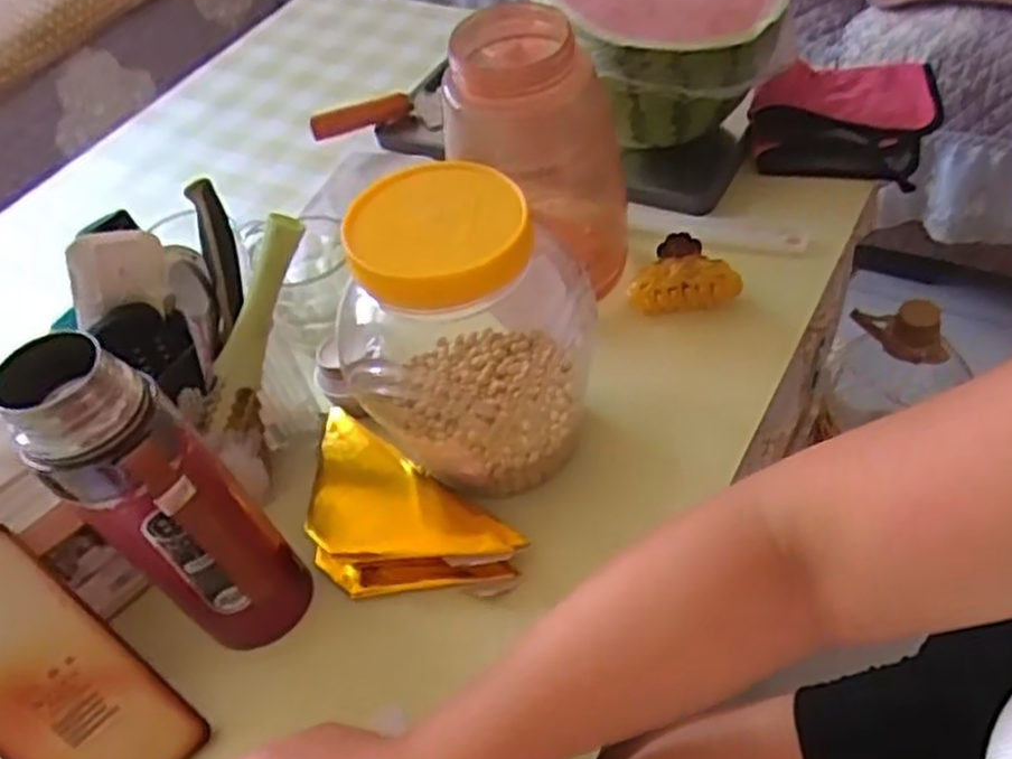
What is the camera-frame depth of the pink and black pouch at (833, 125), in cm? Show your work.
Edges: (748, 118), (943, 118)
Physical size parallel to the image plane ≈ 17.6 cm
Apparent size = 943 − 748 = 195 px
Focal length ≈ 820 px
Depth = focal length × physical size ÷ apparent size = 820 × 17.6 ÷ 195 = 74.0 cm
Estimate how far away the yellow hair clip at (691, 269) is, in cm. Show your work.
Edges: (631, 284), (742, 284)
Physical size parallel to the image plane ≈ 8.6 cm
Apparent size = 742 − 631 = 111 px
Depth = focal length × physical size ÷ apparent size = 820 × 8.6 ÷ 111 = 63.5 cm
